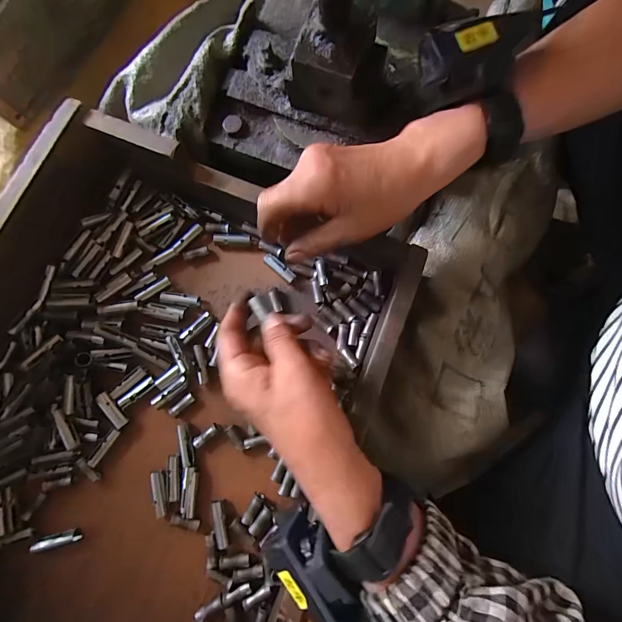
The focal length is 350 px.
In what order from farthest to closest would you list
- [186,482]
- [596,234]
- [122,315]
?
[596,234] > [122,315] > [186,482]

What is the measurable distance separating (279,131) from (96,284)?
0.224 meters

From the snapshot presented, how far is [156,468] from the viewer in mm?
322

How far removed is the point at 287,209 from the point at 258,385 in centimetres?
11.9

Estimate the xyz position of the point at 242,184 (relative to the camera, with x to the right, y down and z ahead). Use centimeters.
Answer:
(-6.2, -11.4, 31.6)

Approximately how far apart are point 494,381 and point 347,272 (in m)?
0.174

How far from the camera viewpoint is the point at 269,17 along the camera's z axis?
0.364 metres

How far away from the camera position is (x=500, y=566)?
23.6cm

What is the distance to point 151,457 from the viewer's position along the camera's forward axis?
1.063 feet

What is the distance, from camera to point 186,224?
35.5 centimetres

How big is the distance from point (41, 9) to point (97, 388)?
15.17 inches

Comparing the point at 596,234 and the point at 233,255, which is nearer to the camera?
the point at 233,255

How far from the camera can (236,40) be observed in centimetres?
34.1

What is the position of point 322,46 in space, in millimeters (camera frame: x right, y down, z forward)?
(9, -200, 266)

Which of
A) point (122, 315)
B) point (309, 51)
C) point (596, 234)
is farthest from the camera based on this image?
point (596, 234)

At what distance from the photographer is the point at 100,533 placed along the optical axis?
0.312 m

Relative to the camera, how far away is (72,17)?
1.246 feet

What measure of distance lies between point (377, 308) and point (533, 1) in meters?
0.349

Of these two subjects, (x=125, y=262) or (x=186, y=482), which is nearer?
(x=186, y=482)

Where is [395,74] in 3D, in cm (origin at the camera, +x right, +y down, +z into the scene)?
(7.9, -22.0, 32.9)

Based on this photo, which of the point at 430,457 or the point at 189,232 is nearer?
the point at 430,457

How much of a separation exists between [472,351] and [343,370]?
0.415 feet

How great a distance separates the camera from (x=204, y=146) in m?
0.349
